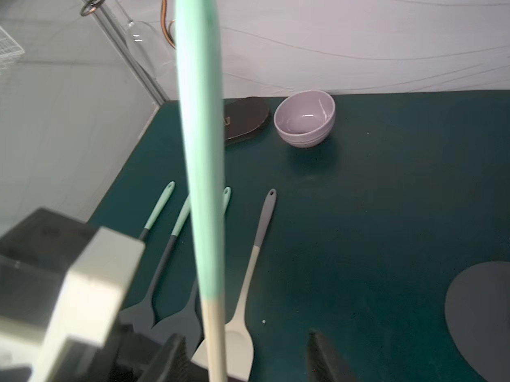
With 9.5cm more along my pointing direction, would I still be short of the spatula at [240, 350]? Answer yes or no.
yes
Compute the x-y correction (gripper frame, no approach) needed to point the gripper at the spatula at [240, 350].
left 0.5cm; down 27.3cm
